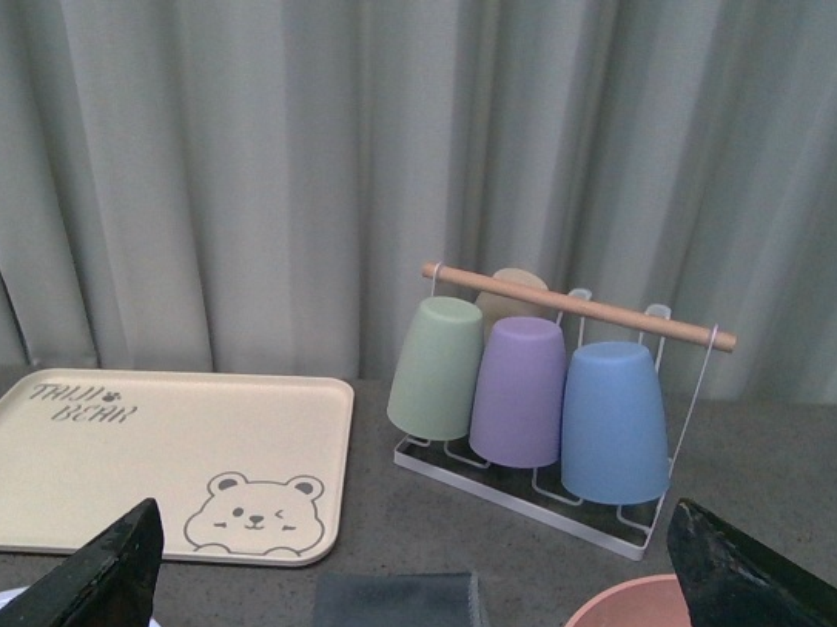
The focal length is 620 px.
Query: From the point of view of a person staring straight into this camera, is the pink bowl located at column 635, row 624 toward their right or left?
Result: Left
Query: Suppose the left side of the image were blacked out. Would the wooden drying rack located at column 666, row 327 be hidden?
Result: No
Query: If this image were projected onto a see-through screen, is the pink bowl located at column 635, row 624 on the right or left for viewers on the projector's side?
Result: Right
